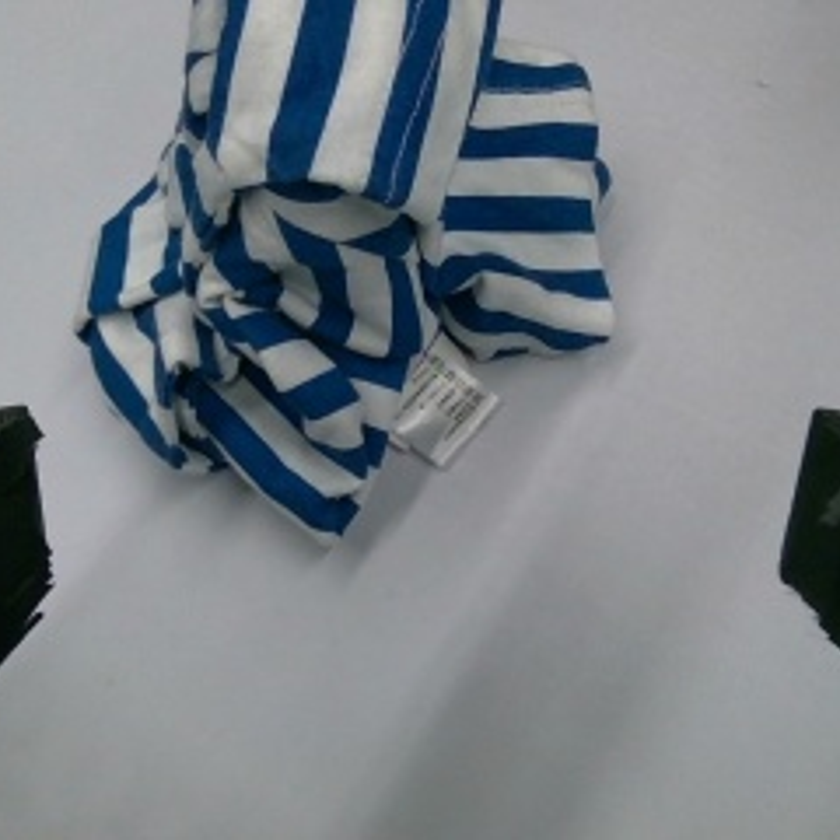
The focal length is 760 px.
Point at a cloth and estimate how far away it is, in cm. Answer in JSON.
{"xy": [334, 264], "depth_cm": 15.7}
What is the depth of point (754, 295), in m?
0.21
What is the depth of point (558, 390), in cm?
20.3
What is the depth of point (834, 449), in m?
0.08
